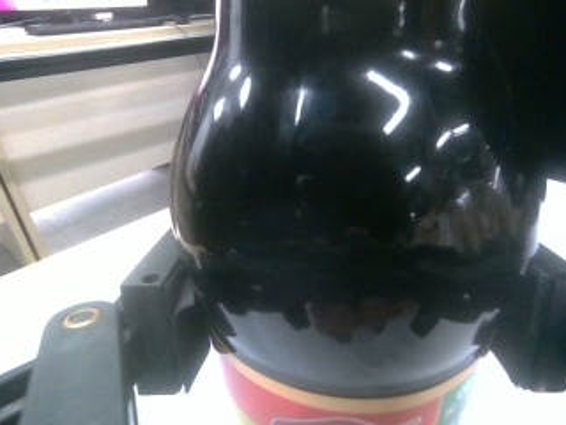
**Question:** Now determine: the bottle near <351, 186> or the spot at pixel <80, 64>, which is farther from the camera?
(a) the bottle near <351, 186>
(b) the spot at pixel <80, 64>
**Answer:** (b)

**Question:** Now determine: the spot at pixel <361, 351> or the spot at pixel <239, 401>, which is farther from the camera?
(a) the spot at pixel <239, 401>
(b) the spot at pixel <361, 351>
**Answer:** (a)

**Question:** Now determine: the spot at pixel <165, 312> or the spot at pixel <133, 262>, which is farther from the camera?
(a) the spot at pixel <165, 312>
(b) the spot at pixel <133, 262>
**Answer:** (b)

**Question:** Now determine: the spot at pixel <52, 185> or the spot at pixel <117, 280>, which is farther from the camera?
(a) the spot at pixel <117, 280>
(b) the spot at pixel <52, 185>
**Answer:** (b)

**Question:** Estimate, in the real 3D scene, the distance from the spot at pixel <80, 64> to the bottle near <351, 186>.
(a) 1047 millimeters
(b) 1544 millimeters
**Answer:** (a)

